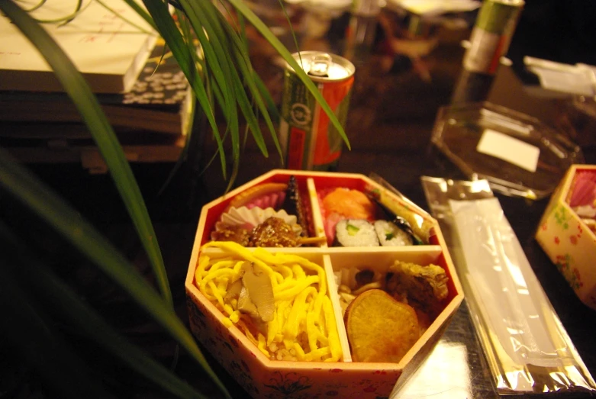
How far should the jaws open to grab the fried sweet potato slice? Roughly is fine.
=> about 0.04 m
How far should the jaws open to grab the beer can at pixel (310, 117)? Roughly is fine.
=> about 0.05 m
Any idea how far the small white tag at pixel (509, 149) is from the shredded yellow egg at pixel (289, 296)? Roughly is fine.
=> about 0.28 m
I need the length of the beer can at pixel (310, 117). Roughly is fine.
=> about 0.08 m
